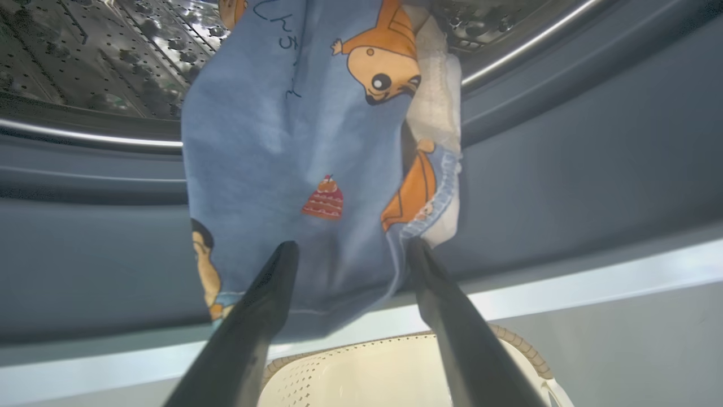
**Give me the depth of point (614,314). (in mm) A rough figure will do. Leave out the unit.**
321

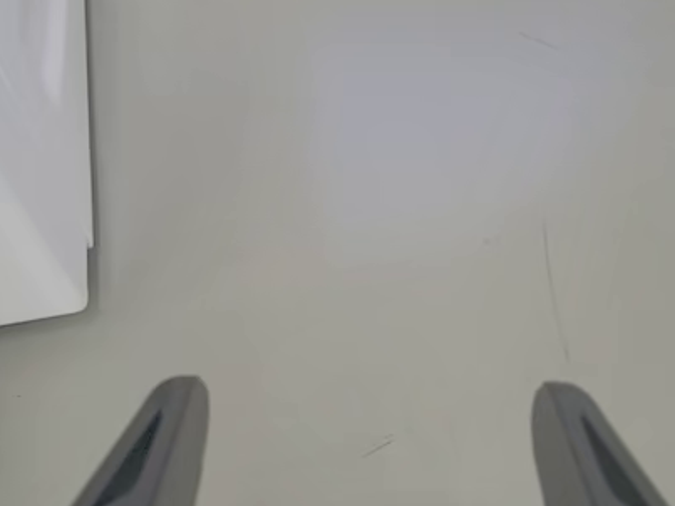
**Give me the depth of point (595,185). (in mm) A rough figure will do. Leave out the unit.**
396

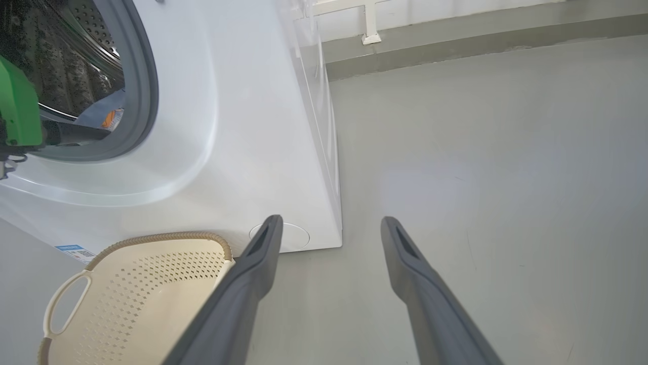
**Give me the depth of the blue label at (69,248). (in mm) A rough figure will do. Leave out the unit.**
442

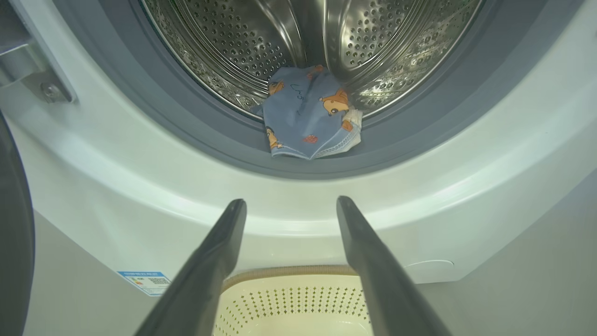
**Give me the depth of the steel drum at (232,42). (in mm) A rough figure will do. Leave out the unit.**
435

